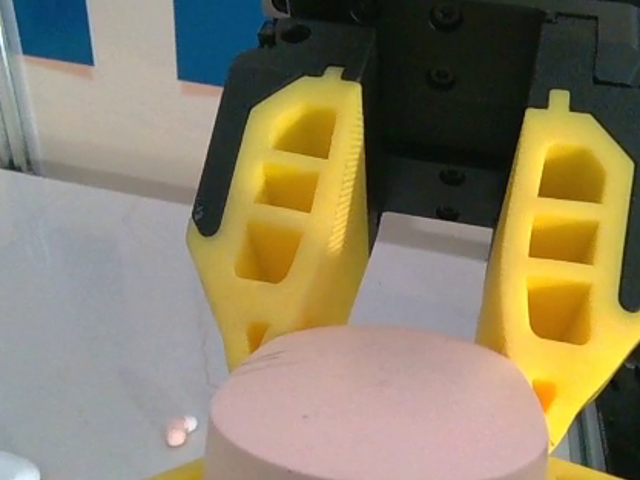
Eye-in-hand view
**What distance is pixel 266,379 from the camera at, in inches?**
It's about 3.1 in away.

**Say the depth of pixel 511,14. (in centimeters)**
I'd say 11.3 cm.

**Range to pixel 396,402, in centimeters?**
That's 7.2 cm.

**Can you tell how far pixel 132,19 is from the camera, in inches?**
Close to 29.1 in.

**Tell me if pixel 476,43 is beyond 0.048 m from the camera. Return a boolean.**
true

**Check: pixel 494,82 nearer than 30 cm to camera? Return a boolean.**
true

